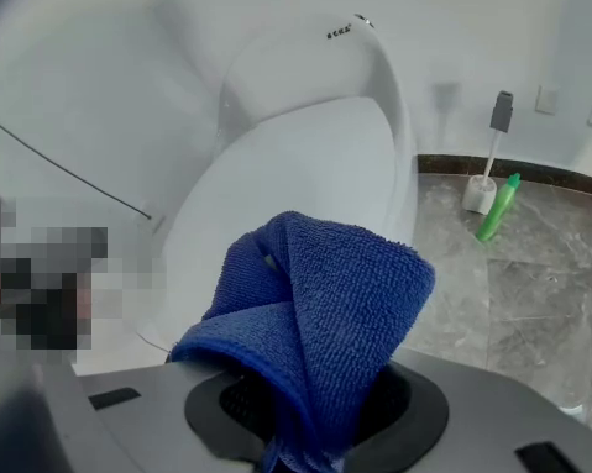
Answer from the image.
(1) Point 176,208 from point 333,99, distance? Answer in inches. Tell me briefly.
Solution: Somewhere around 26.8 inches.
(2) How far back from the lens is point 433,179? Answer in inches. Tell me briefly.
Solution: About 25.0 inches from the camera.
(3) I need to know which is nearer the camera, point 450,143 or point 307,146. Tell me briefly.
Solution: Closer: point 307,146
